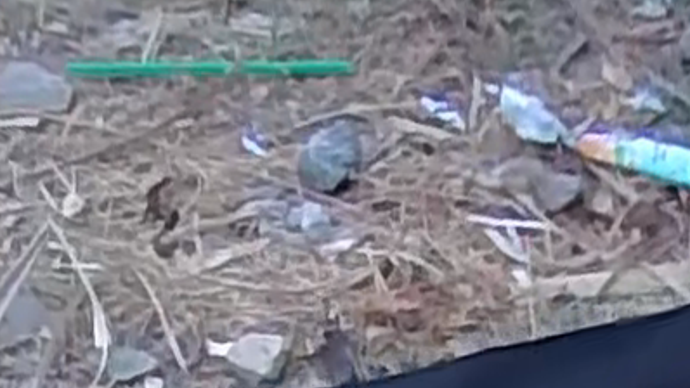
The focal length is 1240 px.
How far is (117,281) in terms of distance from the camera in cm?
70.0

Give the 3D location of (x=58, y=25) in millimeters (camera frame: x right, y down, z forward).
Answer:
(-229, -135, 984)

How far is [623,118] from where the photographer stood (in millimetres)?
846

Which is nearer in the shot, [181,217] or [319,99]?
[181,217]

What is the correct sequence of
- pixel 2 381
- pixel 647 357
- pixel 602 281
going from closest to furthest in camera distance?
1. pixel 647 357
2. pixel 2 381
3. pixel 602 281

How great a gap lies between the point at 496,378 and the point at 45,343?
0.976 feet

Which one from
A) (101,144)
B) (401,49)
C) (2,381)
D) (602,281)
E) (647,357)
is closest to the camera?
(647,357)

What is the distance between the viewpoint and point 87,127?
854 mm

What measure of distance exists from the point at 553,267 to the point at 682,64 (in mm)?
264

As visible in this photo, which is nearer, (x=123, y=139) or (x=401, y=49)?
(x=123, y=139)

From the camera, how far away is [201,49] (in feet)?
3.078

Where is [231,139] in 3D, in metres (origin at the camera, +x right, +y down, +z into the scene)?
(-0.077, -0.037, 0.843)

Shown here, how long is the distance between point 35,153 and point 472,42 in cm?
33.2

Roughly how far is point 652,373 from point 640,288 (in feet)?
0.908

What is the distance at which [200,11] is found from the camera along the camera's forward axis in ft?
3.317

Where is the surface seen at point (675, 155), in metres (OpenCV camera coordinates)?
(0.203, -0.024, 0.781)

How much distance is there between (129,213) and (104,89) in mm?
157

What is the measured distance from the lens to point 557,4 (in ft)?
3.277

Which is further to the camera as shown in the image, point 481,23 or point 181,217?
point 481,23

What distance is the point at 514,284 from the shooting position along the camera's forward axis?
0.712 metres

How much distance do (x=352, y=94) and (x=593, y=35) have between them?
20.0cm

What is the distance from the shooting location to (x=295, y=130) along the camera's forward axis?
0.850m

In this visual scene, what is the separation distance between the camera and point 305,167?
792 millimetres
